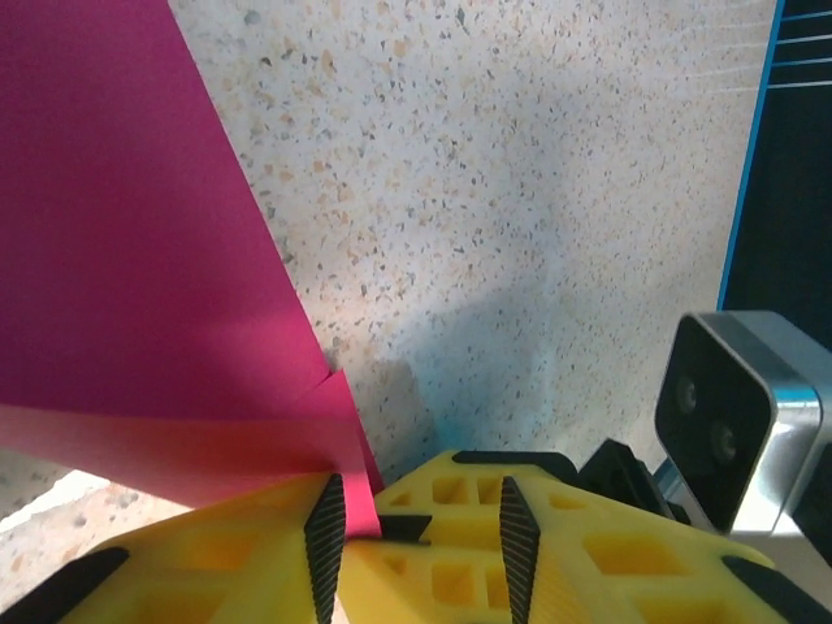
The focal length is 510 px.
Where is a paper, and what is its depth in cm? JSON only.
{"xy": [151, 306], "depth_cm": 9.4}
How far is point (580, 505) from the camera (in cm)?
7.5
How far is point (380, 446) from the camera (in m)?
0.16
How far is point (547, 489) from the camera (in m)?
0.08
